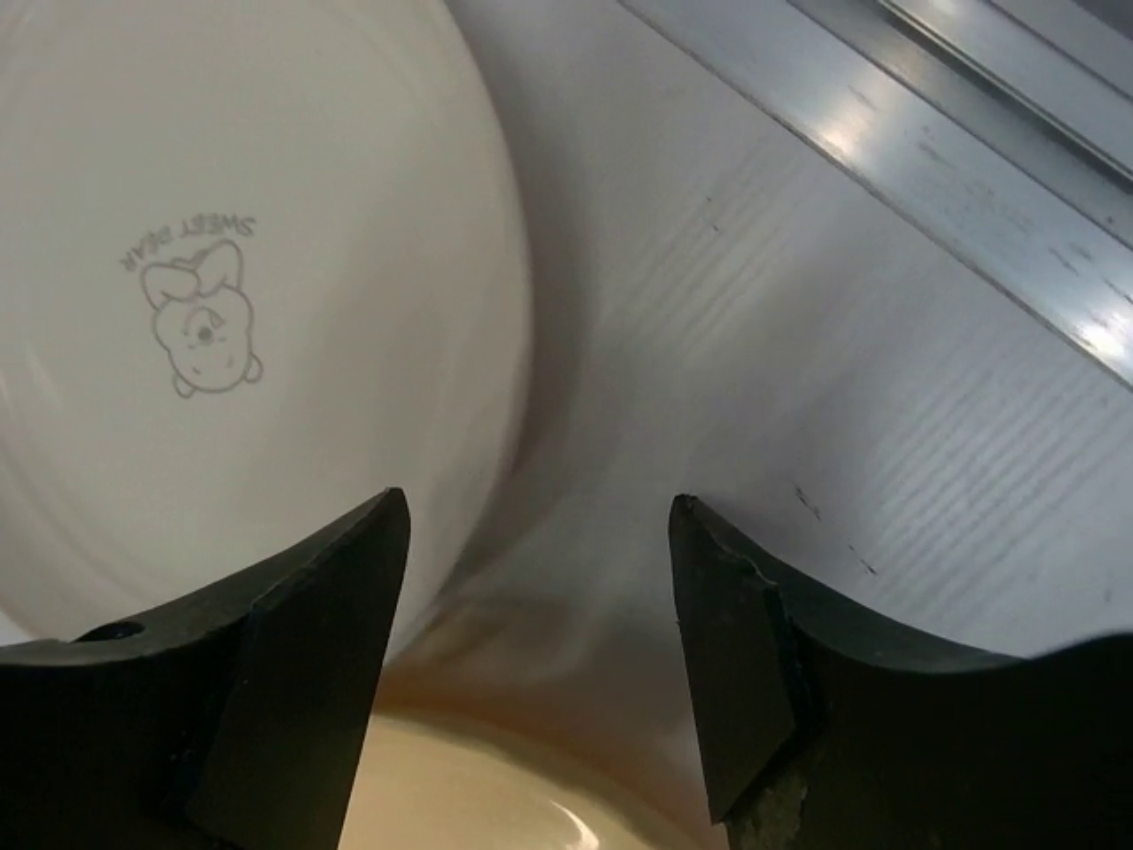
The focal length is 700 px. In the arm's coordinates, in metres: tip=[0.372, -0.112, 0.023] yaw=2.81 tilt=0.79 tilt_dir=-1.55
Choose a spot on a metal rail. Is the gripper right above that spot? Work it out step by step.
Metal rail: at (992, 160)
Spot straight below the gripper: (554, 501)
Gap right in the image ≈ 0.082 m
Gap up in the image ≈ 0.071 m
Image right, in the arm's axes = (cos(yaw), sin(yaw)) = (cos(2.81), sin(2.81)) = (-0.946, 0.326)
Image up, in the arm's axes = (-sin(yaw), cos(yaw)) = (-0.326, -0.946)
Move = gap right × image right + gap up × image up = 0.082 × (-0.946, 0.326) + 0.071 × (-0.326, -0.946) = (-0.101, -0.040) m
New position = tip + move = (0.372, -0.112) + (-0.101, -0.040) = (0.271, -0.152) m
Length of the move = √((-0.101)² + (-0.040)²) = 0.109 m
Lined up (within 0.02 m)? 0.109 ≥ 0.02, so no
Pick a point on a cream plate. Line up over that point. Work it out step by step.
Cream plate: at (215, 301)
Spot straight below the gripper: (554, 501)
Gap right in the image ≈ -0.093 m
Gap up in the image ≈ 0.045 m
Image right, in the arm's axes = (cos(yaw), sin(yaw)) = (cos(2.81), sin(2.81)) = (-0.946, 0.326)
Image up, in the arm's axes = (-sin(yaw), cos(yaw)) = (-0.326, -0.946)
Move = gap right × image right + gap up × image up = -0.093 × (-0.946, 0.326) + 0.045 × (-0.326, -0.946) = (0.073, -0.073) m
New position = tip + move = (0.372, -0.112) + (0.073, -0.073) = (0.445, -0.185) m
Length of the move = √(0.073² + (-0.073)²) = 0.103 m
Lined up already (within 0.02 m)? 0.103 ≥ 0.02, so no
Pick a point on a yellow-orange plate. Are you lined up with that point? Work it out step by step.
Yellow-orange plate: at (461, 788)
Spot straight below the gripper: (554, 501)
Gap right in the image ≈ -0.024 m
Gap up in the image ≈ -0.076 m
Image right, in the arm's axes = (cos(yaw), sin(yaw)) = (cos(2.81), sin(2.81)) = (-0.946, 0.326)
Image up, in the arm's axes = (-sin(yaw), cos(yaw)) = (-0.326, -0.946)
Move = gap right × image right + gap up × image up = -0.024 × (-0.946, 0.326) + (-0.076) × (-0.326, -0.946) = (0.047, 0.064) m
New position = tip + move = (0.372, -0.112) + (0.047, 0.064) = (0.419, -0.048) m
Length of the move = √(0.047² + 0.064²) = 0.079 m
Lined up (within 0.02 m)? 0.079 ≥ 0.02, so no
